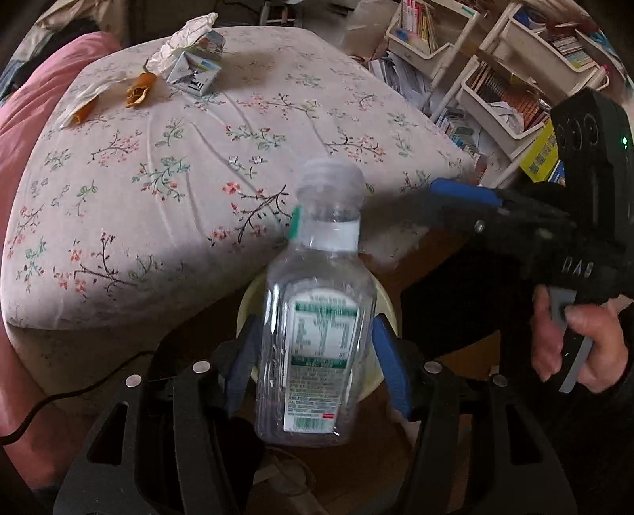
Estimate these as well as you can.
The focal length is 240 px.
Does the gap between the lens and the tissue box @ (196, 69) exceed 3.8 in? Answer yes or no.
yes
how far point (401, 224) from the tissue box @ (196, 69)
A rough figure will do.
around 31 cm
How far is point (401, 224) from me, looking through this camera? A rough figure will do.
around 32 cm
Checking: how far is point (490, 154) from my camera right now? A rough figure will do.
around 71 cm
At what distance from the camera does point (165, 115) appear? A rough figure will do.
around 17 cm
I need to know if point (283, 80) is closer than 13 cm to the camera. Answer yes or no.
no
